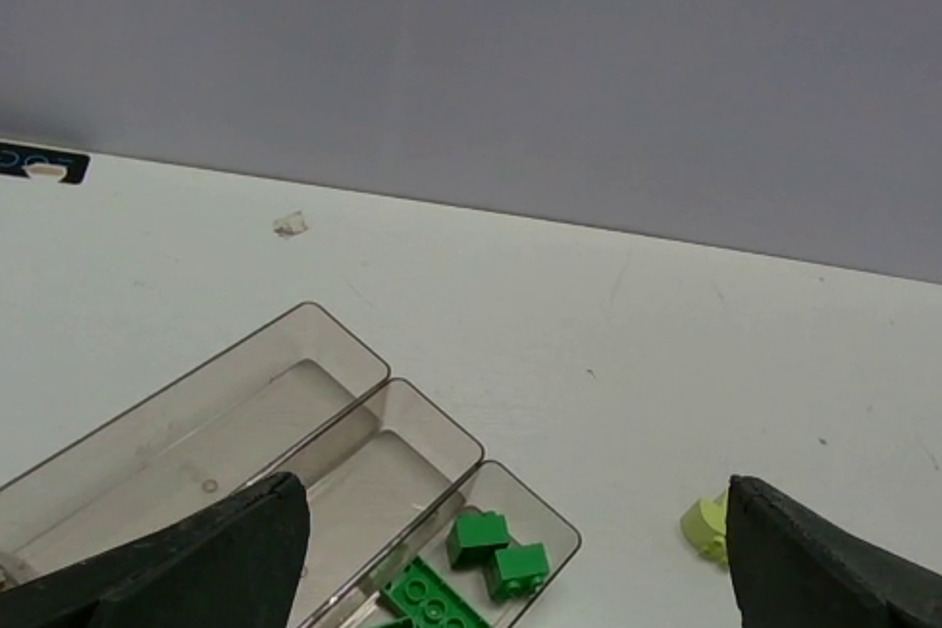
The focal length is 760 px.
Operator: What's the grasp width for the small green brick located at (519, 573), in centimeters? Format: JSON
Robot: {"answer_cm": 3.8}
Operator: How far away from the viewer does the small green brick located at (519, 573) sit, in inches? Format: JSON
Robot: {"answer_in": 17.9}
